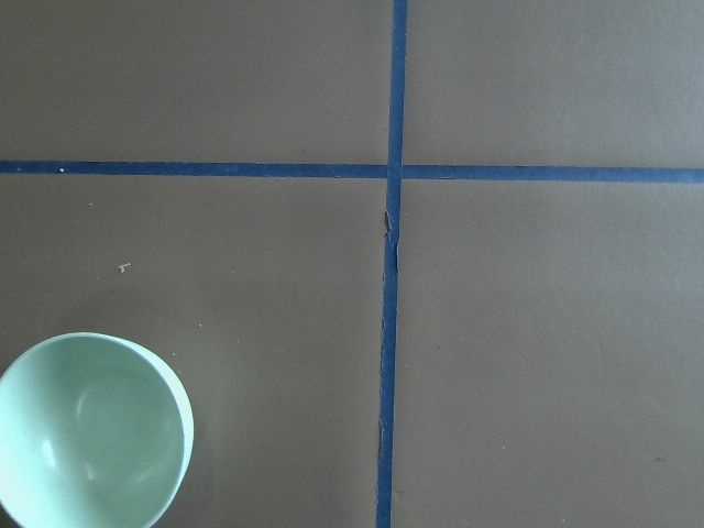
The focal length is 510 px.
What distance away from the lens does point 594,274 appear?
0.354m

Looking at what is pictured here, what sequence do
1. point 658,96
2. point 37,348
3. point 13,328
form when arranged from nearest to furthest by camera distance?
point 37,348 < point 658,96 < point 13,328

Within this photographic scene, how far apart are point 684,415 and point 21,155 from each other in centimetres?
51.9

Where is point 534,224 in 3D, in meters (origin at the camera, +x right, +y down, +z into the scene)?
(0.127, -0.026, 0.359)

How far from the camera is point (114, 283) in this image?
38.1 centimetres

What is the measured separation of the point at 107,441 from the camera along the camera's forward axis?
36.6 centimetres

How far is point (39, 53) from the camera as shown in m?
0.394

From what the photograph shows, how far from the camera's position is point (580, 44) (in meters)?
0.361

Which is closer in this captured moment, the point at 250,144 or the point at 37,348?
the point at 37,348

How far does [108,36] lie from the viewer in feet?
1.278

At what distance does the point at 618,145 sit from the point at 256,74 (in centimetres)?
26.5

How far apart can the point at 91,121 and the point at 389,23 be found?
9.32 inches

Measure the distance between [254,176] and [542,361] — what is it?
0.803ft

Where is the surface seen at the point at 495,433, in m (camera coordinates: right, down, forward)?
(0.099, 0.120, 0.354)

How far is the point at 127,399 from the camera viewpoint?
1.204 ft

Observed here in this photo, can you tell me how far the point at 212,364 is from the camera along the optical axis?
1.224 feet

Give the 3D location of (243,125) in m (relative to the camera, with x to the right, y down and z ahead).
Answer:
(-0.082, -0.101, 0.378)

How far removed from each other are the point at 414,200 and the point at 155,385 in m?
0.228

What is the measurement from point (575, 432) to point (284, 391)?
20.5 cm

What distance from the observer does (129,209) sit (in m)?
0.383

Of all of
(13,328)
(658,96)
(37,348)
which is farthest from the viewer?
(13,328)

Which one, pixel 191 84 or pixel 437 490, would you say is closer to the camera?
pixel 437 490
